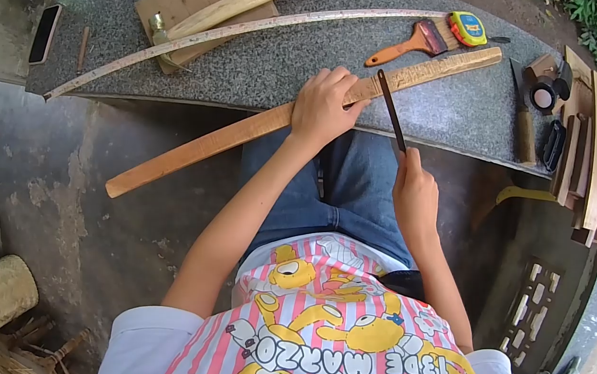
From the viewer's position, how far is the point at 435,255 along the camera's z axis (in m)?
0.369

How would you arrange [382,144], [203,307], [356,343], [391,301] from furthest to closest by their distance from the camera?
1. [382,144]
2. [203,307]
3. [391,301]
4. [356,343]

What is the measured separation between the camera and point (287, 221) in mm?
509

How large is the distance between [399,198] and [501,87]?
332 millimetres

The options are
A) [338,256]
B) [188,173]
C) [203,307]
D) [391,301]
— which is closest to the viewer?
[391,301]

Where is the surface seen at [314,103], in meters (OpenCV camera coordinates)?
(0.022, -0.115, 0.393)

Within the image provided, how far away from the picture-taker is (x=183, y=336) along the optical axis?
245 mm

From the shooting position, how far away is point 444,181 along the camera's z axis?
1.069m

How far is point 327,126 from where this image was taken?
0.397m

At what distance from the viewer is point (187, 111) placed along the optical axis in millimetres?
998

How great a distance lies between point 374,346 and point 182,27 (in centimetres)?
49.0

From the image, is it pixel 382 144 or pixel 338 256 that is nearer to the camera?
pixel 338 256

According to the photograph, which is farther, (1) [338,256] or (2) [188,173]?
(2) [188,173]

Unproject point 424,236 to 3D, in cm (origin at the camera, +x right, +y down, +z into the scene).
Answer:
(17.0, 6.7, 36.4)

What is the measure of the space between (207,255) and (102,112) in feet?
3.523

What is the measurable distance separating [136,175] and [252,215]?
0.226 m

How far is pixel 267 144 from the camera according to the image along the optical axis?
53.8cm

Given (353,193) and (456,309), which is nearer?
(456,309)

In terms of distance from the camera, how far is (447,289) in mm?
369

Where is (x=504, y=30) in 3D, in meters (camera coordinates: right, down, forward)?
(0.426, -0.318, 0.423)

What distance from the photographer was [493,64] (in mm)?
422

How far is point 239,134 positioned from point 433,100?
32.7cm

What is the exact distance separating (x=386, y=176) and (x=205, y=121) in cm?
73.1
